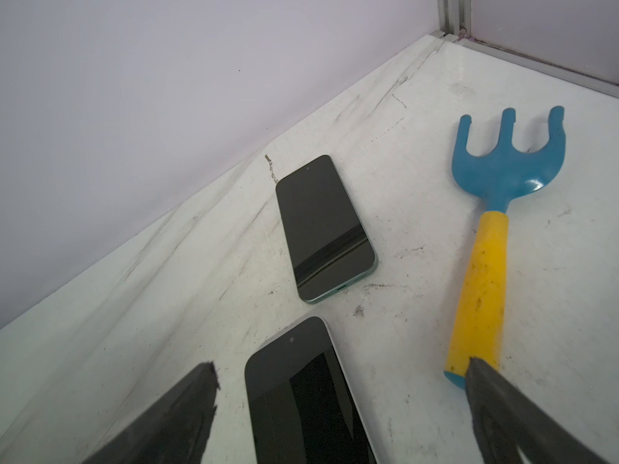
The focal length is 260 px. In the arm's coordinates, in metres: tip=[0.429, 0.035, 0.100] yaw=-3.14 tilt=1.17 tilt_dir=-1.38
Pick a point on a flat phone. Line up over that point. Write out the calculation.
Flat phone: at (304, 402)
Spot straight below the gripper: (395, 403)
Gap right in the image ≈ -0.056 m
Gap up in the image ≈ 0.001 m
Image right, in the arm's axes = (cos(yaw), sin(yaw)) = (cos(-3.14), sin(-3.14)) = (-1.000, -0.002)
Image up, in the arm's axes = (-sin(yaw), cos(yaw)) = (0.002, -1.000)
Move = gap right × image right + gap up × image up = -0.056 × (-1.000, -0.002) + 0.001 × (0.002, -1.000) = (0.056, -0.001) m
Target = tip + move = (0.429, 0.035) + (0.056, -0.001) = (0.485, 0.034) m
Length of the move = √(0.056² + (-0.001)²) = 0.056 m
Lined up already (within 0.02 m)? 0.056 ≥ 0.02, so no
